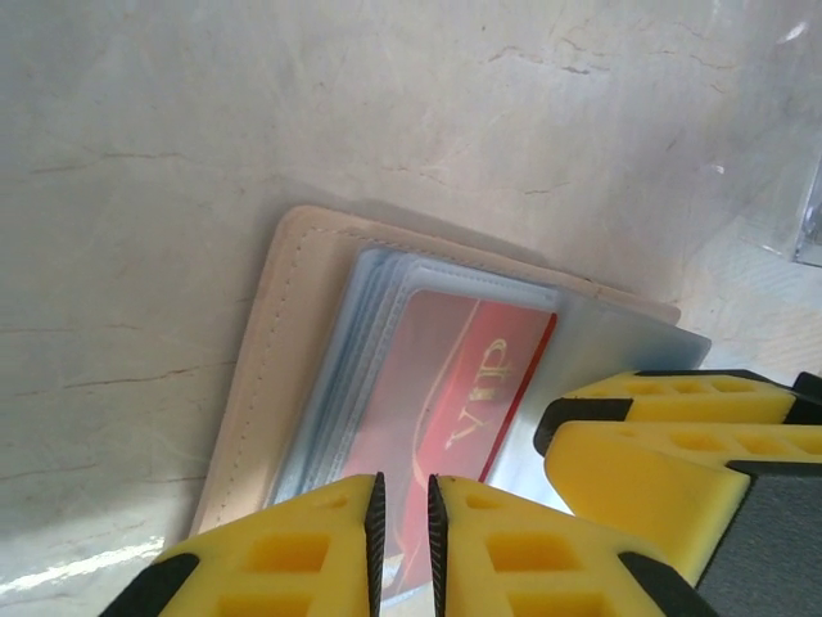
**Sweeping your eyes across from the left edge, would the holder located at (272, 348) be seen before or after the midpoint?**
before

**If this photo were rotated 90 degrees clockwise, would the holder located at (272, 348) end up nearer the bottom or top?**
top

